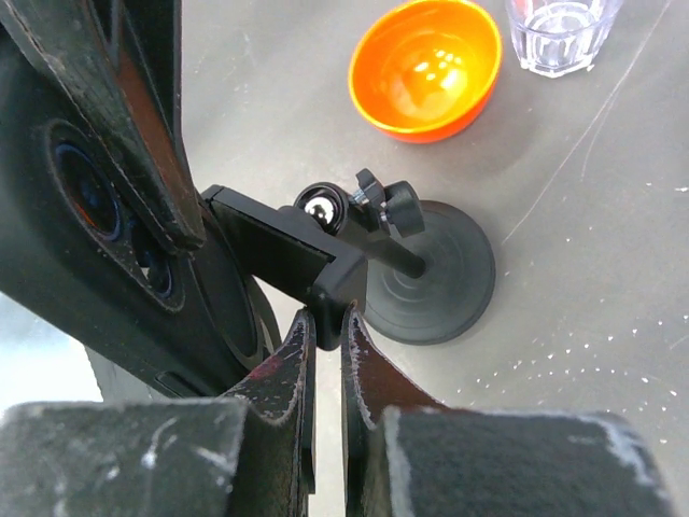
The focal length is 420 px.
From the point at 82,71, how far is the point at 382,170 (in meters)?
0.312

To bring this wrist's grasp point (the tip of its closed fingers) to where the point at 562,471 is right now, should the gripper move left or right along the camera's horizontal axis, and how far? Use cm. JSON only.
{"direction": "right", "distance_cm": 2.0}

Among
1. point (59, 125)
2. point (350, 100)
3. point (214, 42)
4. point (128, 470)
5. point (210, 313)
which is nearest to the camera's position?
point (128, 470)

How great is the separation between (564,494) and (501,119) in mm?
350

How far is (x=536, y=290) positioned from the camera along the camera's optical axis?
300 millimetres

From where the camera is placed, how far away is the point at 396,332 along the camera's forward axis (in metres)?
0.320

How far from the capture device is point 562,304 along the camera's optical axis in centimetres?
29.3

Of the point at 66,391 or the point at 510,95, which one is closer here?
the point at 510,95

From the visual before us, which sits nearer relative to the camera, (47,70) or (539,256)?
(47,70)

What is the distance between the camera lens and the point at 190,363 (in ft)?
0.276

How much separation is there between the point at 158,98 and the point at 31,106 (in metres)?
0.041

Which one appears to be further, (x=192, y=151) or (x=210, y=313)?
(x=192, y=151)

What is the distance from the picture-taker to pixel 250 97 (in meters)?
0.435

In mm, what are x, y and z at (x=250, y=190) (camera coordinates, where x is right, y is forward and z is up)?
(-91, 410, 70)

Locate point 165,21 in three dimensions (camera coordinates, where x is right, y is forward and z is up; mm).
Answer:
(-43, 101, 58)

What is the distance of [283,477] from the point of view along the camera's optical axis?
4.9 cm

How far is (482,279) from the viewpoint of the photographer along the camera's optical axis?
0.998 ft

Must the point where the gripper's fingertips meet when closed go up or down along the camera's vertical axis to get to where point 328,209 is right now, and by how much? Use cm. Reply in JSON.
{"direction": "up", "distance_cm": 4.1}

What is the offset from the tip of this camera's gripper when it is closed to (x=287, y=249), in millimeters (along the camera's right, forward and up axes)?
(-16, -2, 25)

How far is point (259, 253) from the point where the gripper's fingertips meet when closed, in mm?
37

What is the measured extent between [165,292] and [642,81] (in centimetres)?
36.4

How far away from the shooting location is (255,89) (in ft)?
1.427

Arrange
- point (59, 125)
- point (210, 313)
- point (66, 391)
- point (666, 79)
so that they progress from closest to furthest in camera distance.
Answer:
point (59, 125) → point (210, 313) → point (666, 79) → point (66, 391)

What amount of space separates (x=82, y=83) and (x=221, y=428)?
62 mm

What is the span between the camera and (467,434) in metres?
0.033

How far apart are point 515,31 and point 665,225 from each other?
0.574 ft

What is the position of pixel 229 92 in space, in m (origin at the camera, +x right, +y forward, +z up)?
(-0.122, 0.448, 0.181)
